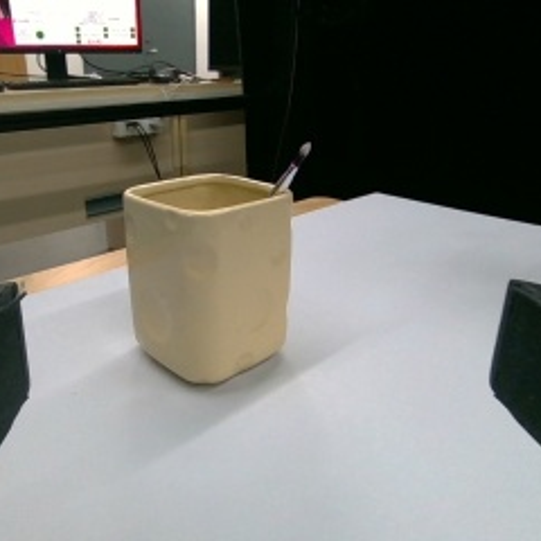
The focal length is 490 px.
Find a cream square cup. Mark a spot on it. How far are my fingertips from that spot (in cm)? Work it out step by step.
Where the fingertips would meet: at (247, 303), depth ≈ 11.4 cm
Cream square cup: at (206, 222), depth ≈ 24.7 cm
Ahead = object depth - fingertip depth = 24.7 - 11.4 = 13.3 cm
Right of the fingertips ≈ -0.9 cm
Down from the fingertips ≈ -3.2 cm
Straight-line distance = √(ahead² + right² + down²) = √(13.3² + (-0.9)² + (-3.2)²) = 13.7 cm
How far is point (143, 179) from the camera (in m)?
1.641
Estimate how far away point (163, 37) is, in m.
2.913
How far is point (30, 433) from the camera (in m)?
0.259
